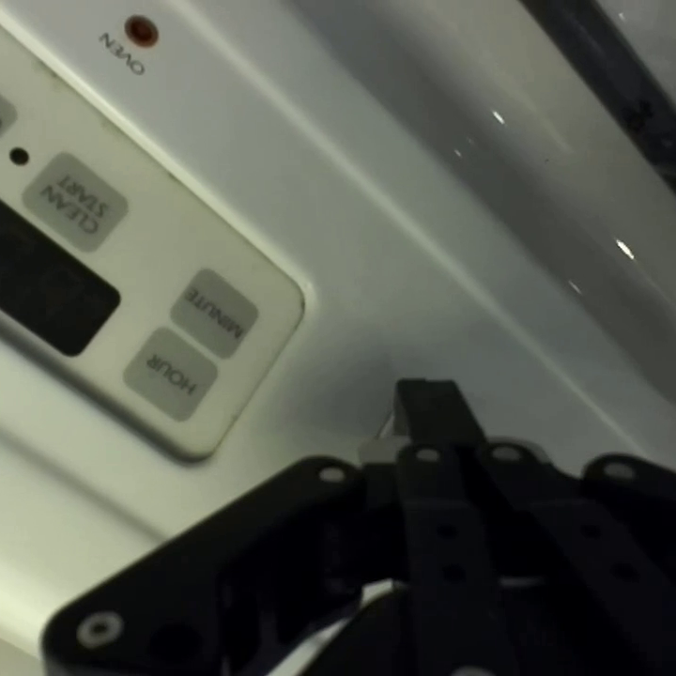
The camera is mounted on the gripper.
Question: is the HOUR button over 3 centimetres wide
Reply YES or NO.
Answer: NO

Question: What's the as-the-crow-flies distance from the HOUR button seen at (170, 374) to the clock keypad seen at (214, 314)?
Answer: 2 centimetres

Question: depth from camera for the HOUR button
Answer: 16 centimetres

